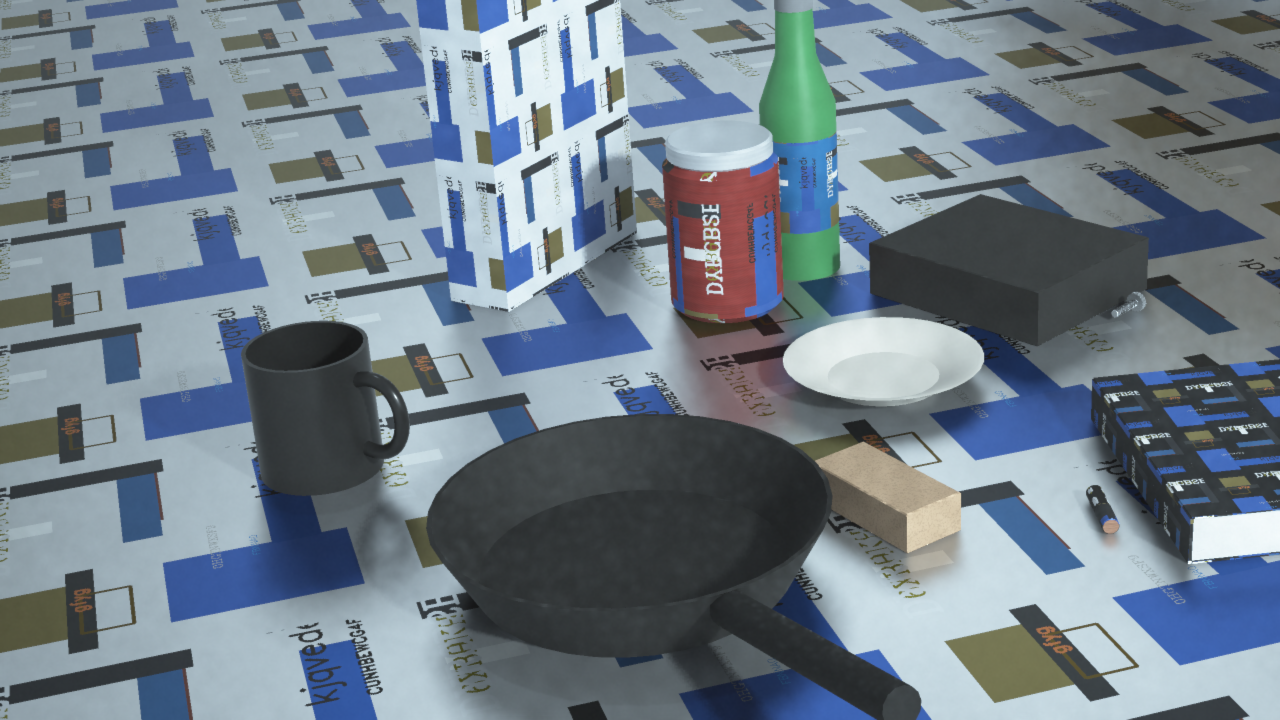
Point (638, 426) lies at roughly 1.29 m from the camera.
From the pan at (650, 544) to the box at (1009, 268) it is 0.41 m.
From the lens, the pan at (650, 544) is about 1.22 m away.
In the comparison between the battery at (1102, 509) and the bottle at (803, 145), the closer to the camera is the battery.
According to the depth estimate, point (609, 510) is 1.26 m from the camera.
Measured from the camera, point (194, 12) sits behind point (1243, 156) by 0.75 m.
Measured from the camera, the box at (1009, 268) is 1.47 m away.
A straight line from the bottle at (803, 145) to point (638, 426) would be 0.36 m long.
